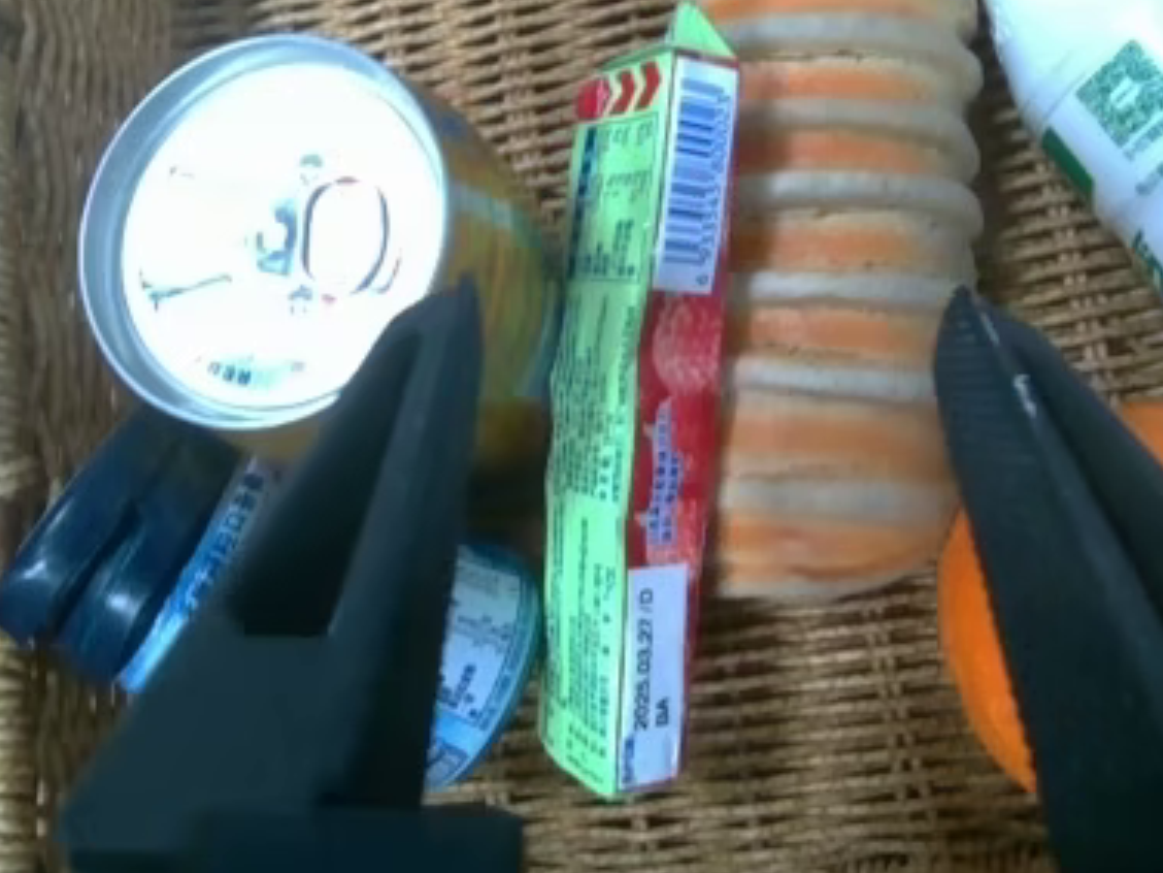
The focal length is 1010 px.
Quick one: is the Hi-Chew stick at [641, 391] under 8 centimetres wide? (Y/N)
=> Y
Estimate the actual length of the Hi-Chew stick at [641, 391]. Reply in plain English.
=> Along its longest axis, the Hi-Chew stick at [641, 391] measures 13 centimetres.
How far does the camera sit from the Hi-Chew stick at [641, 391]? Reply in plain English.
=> The range from the camera to the Hi-Chew stick at [641, 391] is 17 centimetres.
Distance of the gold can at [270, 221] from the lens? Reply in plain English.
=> From the lens, the gold can at [270, 221] is about 15 centimetres away.
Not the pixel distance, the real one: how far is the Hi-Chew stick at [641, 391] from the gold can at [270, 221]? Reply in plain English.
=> The vector from the Hi-Chew stick at [641, 391] to the gold can at [270, 221] has a length of 6 centimetres.
